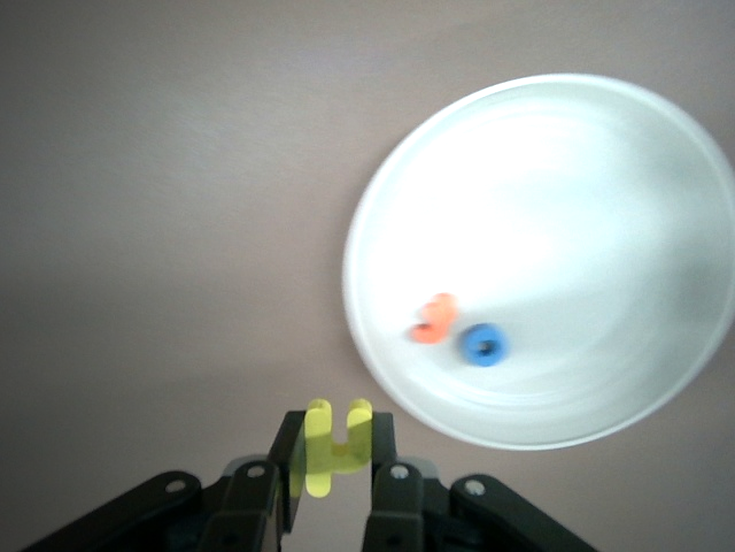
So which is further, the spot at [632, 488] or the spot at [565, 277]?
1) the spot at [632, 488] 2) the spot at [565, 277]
1)
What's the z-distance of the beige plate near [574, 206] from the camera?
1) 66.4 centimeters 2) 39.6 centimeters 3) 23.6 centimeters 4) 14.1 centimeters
3)
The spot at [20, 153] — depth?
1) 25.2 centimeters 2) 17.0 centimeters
1)
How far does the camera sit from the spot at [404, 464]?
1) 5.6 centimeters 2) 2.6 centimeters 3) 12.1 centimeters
3)
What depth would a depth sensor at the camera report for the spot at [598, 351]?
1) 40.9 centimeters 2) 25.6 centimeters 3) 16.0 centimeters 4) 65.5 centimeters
2)
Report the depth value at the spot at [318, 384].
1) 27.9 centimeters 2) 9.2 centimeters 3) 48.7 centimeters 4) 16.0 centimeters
1)
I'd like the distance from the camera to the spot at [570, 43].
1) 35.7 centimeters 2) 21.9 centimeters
2)
